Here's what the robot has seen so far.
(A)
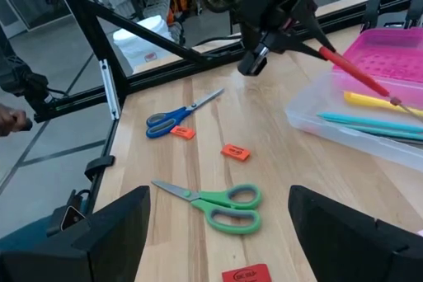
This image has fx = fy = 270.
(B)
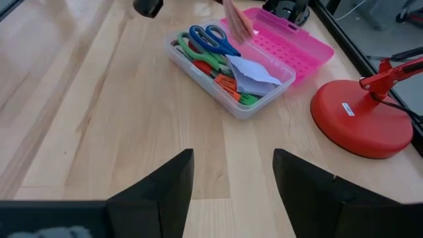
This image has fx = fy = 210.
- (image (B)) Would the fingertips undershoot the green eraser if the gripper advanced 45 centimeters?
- No.
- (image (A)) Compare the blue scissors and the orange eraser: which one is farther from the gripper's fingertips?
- The blue scissors.
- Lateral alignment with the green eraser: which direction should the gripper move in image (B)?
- Right.
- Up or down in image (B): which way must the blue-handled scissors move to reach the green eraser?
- Down.
